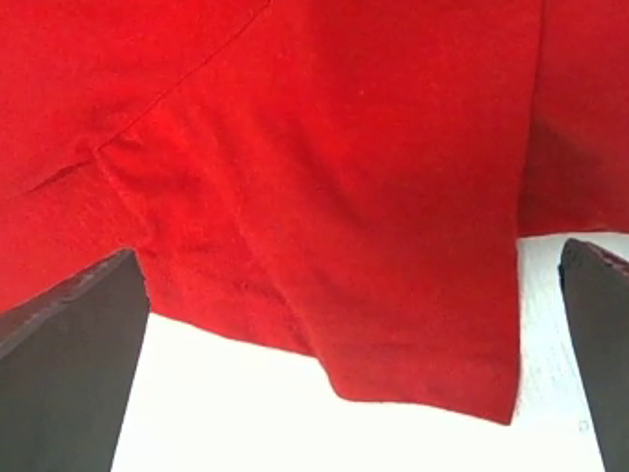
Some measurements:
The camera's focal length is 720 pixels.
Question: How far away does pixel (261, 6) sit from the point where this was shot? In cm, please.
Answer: approximately 25.3 centimetres

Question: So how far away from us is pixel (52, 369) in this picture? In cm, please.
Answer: approximately 10.8 centimetres

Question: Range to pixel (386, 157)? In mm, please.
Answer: approximately 242 millimetres

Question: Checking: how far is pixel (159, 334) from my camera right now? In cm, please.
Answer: approximately 31.2 centimetres

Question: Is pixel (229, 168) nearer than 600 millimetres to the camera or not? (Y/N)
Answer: Y

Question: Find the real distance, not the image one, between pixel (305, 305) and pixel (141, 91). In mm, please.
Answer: approximately 108 millimetres

